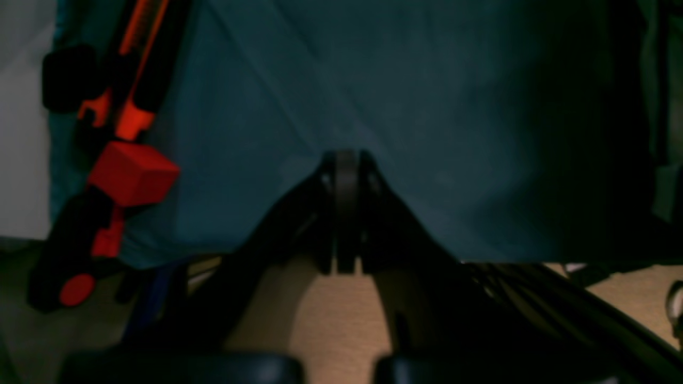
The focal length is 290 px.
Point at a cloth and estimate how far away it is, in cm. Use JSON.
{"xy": [470, 87], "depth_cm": 17.0}
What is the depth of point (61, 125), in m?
0.221
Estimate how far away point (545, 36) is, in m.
0.161
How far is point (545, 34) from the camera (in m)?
0.161
